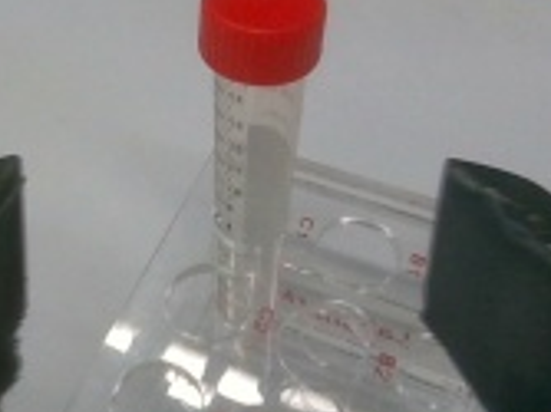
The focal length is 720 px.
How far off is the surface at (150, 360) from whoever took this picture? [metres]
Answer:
About 0.210 m.
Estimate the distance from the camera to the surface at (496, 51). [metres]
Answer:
About 0.302 m.
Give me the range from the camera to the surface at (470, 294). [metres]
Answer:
About 0.093 m.
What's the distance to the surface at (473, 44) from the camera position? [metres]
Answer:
About 0.304 m.
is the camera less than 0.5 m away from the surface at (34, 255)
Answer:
Yes.
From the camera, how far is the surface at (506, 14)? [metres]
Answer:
About 0.316 m.
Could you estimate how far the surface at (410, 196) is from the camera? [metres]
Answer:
About 0.247 m.
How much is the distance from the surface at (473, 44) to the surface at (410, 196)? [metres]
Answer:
About 0.092 m.
